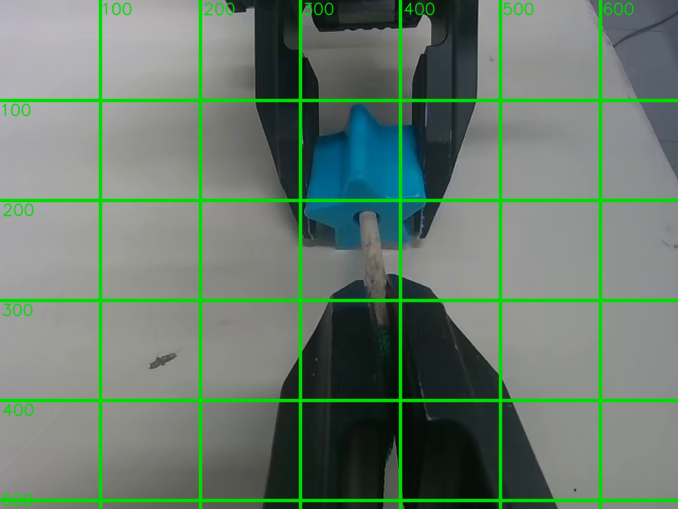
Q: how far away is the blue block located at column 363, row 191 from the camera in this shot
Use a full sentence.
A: The range from the camera to the blue block located at column 363, row 191 is 109 millimetres.
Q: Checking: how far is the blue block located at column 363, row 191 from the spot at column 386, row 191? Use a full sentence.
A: The blue block located at column 363, row 191 and the spot at column 386, row 191 sit about 7 millimetres from each other.
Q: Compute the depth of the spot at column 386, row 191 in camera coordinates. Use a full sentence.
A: Measured from the camera, the spot at column 386, row 191 is 112 millimetres away.
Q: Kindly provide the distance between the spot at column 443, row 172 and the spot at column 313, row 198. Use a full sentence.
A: The actual distance between the spot at column 443, row 172 and the spot at column 313, row 198 is close to 38 millimetres.
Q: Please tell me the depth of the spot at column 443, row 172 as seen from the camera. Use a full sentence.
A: In camera coordinates, the spot at column 443, row 172 has a depth of 119 millimetres.
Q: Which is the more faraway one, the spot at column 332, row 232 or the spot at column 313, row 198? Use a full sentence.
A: Checking the spot at column 332, row 232 against the spot at column 313, row 198, the farther from the camera turns out to be the spot at column 332, row 232.
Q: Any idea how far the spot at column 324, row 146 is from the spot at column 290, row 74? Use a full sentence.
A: The direct distance between the spot at column 324, row 146 and the spot at column 290, row 74 works out to 22 millimetres.
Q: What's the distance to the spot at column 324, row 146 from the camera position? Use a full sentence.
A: The z-distance from the camera to the spot at column 324, row 146 is 125 millimetres.
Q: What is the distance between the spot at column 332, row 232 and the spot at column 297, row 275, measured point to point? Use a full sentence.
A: The spot at column 297, row 275 lies at a distance from the spot at column 332, row 232 of about 19 millimetres.
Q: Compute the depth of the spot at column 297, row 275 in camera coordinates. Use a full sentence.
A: From the lens, the spot at column 297, row 275 is about 130 millimetres away.
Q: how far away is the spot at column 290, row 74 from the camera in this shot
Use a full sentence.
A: The image puts the spot at column 290, row 74 at a depth of 118 millimetres.
